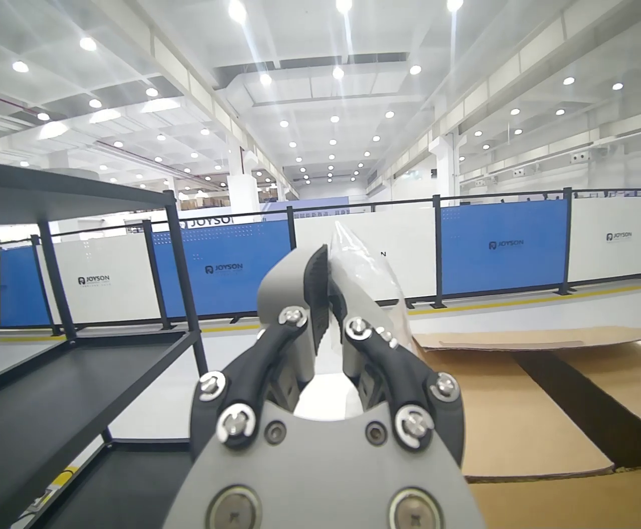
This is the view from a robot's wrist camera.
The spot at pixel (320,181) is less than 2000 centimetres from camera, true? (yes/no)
yes
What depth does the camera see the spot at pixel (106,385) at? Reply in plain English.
It's 40 centimetres away.
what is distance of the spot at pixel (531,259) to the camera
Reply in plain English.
The camera is 243 centimetres from the spot at pixel (531,259).
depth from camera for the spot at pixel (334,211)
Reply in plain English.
It's roughly 244 centimetres from the lens.
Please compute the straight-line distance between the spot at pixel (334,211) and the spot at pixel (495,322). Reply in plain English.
~177 centimetres
